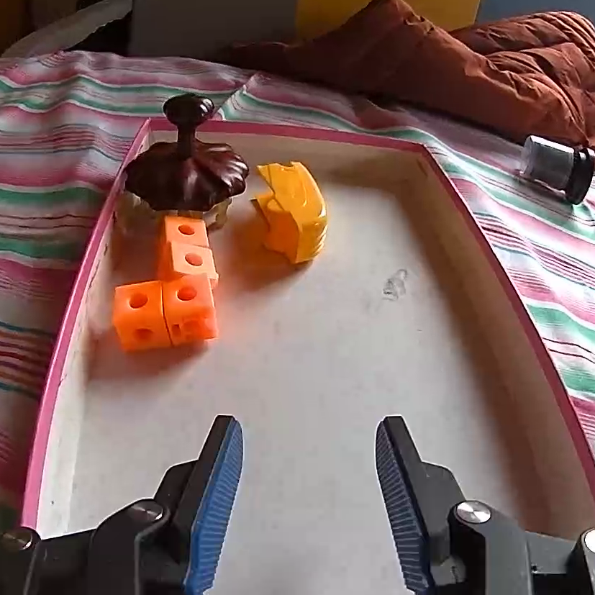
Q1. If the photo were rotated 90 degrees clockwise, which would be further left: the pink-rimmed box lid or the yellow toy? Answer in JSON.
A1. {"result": "the pink-rimmed box lid"}

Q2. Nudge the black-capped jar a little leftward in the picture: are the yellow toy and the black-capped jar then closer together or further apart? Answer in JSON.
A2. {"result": "closer together"}

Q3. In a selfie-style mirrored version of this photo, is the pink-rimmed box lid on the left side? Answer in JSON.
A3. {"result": "yes"}

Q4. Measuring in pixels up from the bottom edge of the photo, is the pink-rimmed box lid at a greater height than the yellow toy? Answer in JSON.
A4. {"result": "no"}

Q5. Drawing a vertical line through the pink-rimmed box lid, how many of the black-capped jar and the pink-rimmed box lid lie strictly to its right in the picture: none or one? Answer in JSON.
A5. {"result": "one"}

